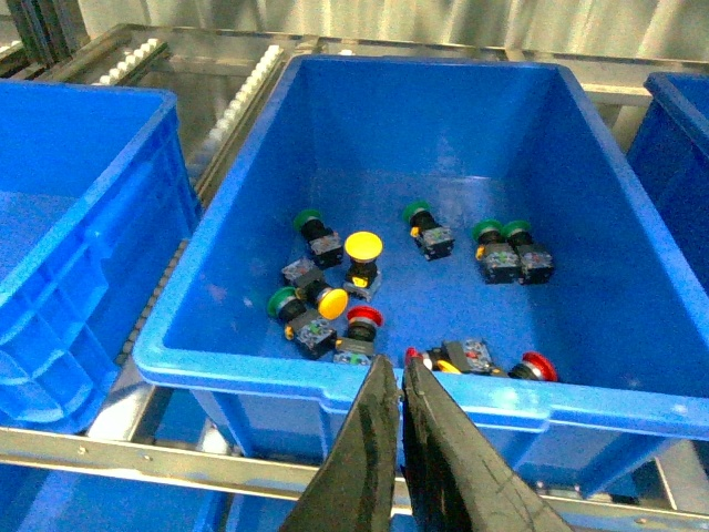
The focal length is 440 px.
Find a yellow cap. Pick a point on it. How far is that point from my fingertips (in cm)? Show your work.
Where the fingertips would meet: pixel (392, 365), depth ≈ 10.2 cm
Yellow cap: pixel (362, 246), depth ≈ 50.0 cm
Ahead = object depth − fingertip depth = 50.0 − 10.2 = 39.8 cm
Right of the fingertips ≈ 0.1 cm
Down from the fingertips ≈ -5.0 cm
Total distance = √(ahead² + right² + down²) = √(39.8² + 0.1² + (-5.0)²) = 40.1 cm
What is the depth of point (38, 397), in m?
0.33
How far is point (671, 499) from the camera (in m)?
0.32
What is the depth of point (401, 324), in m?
0.48
